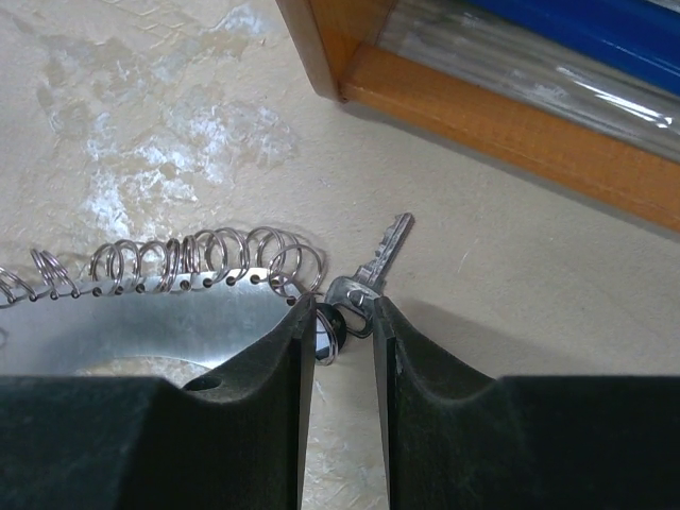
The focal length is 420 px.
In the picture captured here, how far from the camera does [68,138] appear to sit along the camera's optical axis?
7.38 inches

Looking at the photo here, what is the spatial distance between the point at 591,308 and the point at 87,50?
24.4cm

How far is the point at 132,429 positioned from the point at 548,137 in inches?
5.93

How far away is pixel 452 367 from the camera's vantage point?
8.4cm

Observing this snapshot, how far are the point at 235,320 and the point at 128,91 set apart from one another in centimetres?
11.4

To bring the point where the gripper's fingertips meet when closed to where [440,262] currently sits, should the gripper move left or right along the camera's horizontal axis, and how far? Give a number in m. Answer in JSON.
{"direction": "right", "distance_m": 0.038}

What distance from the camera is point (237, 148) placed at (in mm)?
178

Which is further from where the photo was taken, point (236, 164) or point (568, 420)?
point (236, 164)

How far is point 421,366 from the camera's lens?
0.277ft

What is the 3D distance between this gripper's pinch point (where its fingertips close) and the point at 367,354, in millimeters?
30

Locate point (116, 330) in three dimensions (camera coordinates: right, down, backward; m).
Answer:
(-0.100, 0.031, -0.180)

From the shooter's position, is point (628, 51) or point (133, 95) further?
point (133, 95)

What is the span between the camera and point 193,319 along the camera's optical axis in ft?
0.578

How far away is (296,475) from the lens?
3.61 inches

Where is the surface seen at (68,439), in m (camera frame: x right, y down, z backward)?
(-0.021, 0.013, -0.031)

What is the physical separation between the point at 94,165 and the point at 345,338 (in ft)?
0.447

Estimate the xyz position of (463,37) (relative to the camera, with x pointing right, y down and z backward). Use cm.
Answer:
(4.6, -8.9, -16.5)

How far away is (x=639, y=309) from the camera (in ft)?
0.515

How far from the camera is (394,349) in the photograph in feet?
0.313

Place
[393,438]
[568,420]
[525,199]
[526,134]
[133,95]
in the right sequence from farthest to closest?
[133,95] → [525,199] → [526,134] → [393,438] → [568,420]

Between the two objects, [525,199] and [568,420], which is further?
[525,199]

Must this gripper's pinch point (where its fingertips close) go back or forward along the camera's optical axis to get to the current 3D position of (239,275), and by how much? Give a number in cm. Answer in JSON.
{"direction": "forward", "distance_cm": 2.5}

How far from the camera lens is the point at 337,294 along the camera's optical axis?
0.170 meters

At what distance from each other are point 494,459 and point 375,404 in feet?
0.442

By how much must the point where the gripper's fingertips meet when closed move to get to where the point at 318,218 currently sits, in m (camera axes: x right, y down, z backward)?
(-0.011, -0.033, -0.023)

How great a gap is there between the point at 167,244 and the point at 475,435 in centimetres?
16.7

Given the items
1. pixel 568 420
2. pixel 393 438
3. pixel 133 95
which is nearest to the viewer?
pixel 568 420
